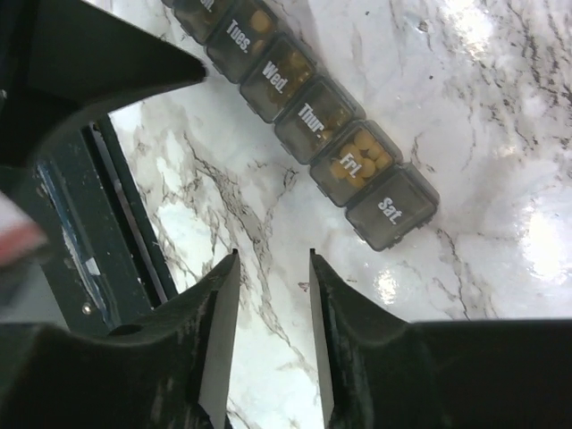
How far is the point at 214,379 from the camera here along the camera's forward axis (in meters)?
0.103

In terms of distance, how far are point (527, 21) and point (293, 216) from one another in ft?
0.475

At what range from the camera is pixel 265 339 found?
0.248m

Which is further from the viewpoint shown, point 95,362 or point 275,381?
point 275,381

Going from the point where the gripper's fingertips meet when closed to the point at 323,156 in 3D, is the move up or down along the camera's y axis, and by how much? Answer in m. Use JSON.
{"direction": "up", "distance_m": 0.049}

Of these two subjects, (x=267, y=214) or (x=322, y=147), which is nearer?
(x=322, y=147)

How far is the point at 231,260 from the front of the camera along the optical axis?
13.9cm

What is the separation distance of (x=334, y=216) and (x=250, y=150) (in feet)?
0.214

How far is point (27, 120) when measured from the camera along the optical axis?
113mm

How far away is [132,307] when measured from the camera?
301 mm

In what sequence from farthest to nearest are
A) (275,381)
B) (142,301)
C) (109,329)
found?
(109,329), (142,301), (275,381)

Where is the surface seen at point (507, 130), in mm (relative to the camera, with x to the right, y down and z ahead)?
(100, -39, 159)

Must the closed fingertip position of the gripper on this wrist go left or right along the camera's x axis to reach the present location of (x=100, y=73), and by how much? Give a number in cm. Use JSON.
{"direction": "left", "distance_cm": 6.9}

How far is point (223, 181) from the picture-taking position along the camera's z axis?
0.229 m

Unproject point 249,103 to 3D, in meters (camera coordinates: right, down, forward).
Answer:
(-0.020, -0.060, 0.184)

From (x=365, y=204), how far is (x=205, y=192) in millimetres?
115

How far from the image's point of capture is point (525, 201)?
0.162 metres

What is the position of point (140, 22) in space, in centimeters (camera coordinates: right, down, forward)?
(-9.6, -12.5, 22.5)

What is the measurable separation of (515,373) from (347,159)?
145 mm

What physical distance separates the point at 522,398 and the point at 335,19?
0.187 meters

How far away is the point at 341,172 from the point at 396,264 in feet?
0.208

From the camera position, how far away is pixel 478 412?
0.095 ft

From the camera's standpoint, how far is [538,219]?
16.2 centimetres

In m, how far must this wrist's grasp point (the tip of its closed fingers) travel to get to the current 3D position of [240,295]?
0.108

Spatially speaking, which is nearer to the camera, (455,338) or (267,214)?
(455,338)

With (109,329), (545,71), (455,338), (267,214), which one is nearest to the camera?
(455,338)

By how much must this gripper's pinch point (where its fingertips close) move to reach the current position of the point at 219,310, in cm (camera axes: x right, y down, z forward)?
(-1.5, 1.0, -4.0)
